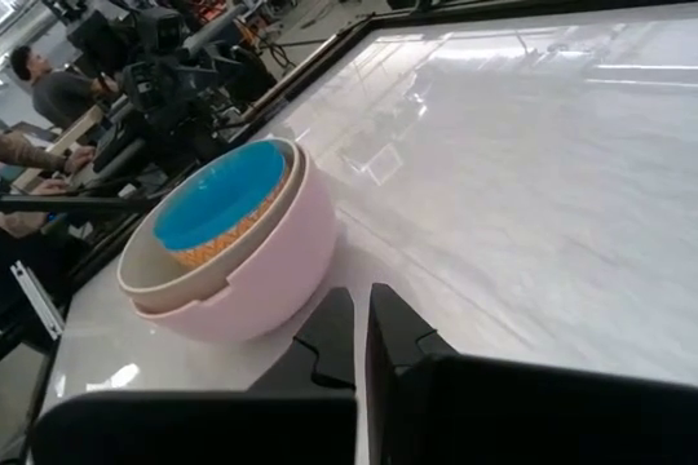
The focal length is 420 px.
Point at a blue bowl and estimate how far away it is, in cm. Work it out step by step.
Pixel: (230, 186)
Edges: (159, 239), (280, 153)
Size in pixels = sqrt((280 - 159)^2 + (239 - 153)^2) = 148 px
Actual size: about 11.8 cm
Distance = focal length * actual size / size in pixels = 420 * 11.8 / 148 = 33.5 cm
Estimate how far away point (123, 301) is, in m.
0.59
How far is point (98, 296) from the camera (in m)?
0.67
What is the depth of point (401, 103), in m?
0.50
